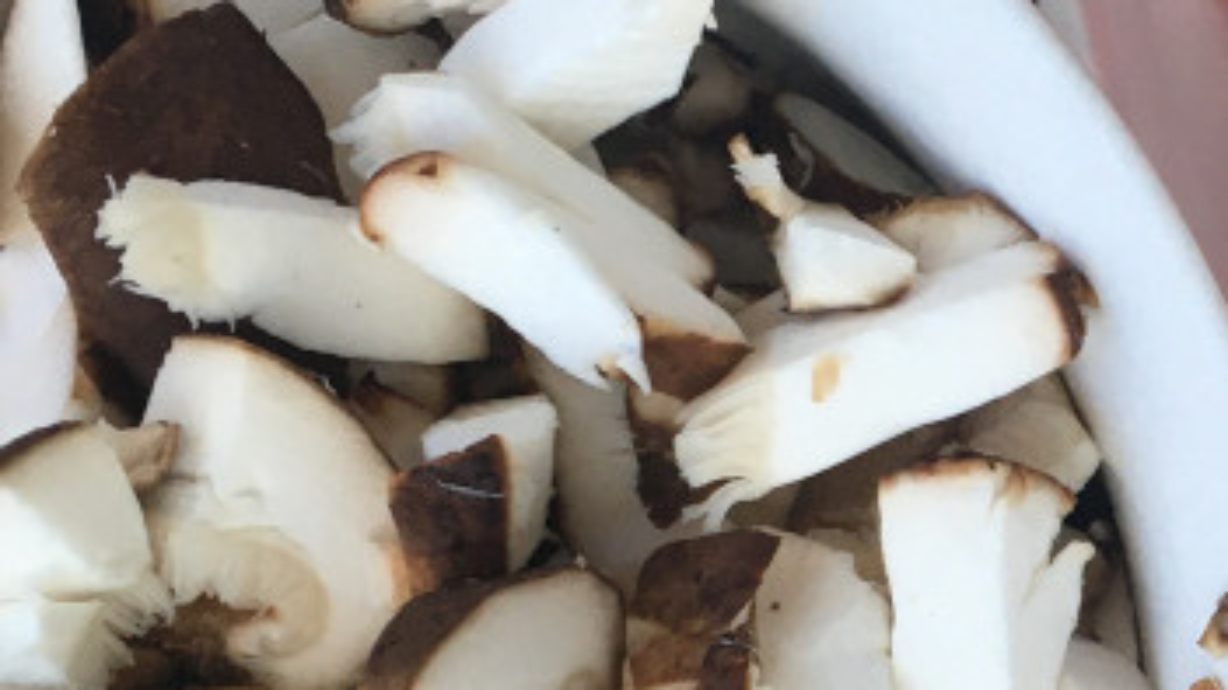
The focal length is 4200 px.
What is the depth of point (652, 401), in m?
0.29
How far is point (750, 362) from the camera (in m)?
0.29
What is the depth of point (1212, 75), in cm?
34.0
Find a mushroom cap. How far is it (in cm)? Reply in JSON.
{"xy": [169, 138], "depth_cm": 28.5}
